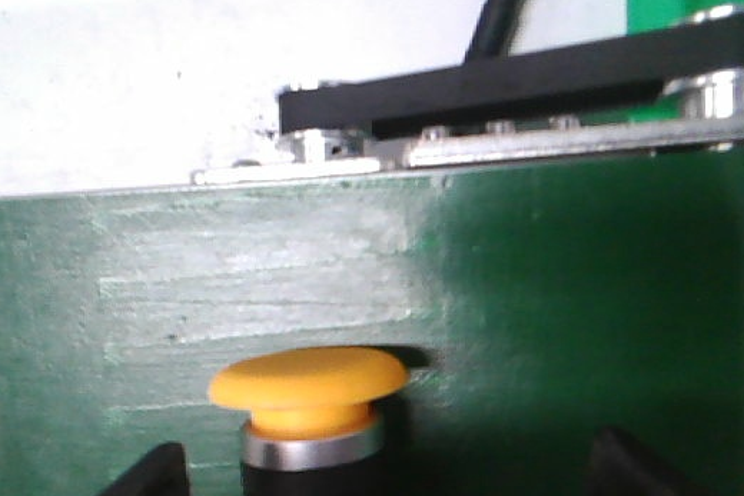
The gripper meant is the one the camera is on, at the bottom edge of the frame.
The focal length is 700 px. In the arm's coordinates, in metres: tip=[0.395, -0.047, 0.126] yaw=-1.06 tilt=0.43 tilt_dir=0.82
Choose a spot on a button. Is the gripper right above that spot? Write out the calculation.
Button: pixel (309, 465)
Where the gripper would land: (426, 447)
Error right in the image ~ -0.021 m
Error up in the image ~ 0.000 m
Image right, in the arm's axes = (cos(yaw), sin(yaw)) = (cos(-1.06), sin(-1.06)) = (0.489, -0.872)
Image up, in the arm's axes = (-sin(yaw), cos(yaw)) = (0.872, 0.489)
Move = error right * image right + error up * image up = -0.021 * (0.489, -0.872) + 0.000 * (0.872, 0.489) = (-0.010, 0.018) m
Goal = tip + move = (0.395, -0.047) + (-0.010, 0.018) = (0.385, -0.029) m
Length of the move = sqrt((-0.010)**2 + 0.018**2) = 0.021 m
Lined up (within 0.02 m)? 0.021 >= 0.02, so no
